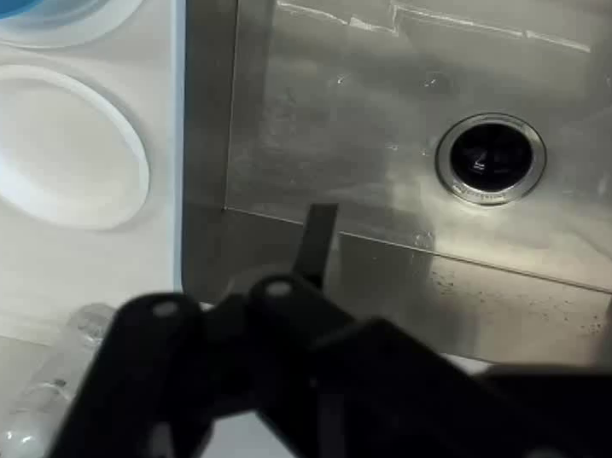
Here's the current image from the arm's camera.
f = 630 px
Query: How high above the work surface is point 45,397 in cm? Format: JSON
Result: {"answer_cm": 8.4}
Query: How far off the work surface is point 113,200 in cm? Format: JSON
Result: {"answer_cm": 0.0}
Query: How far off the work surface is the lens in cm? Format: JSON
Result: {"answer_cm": 40.6}
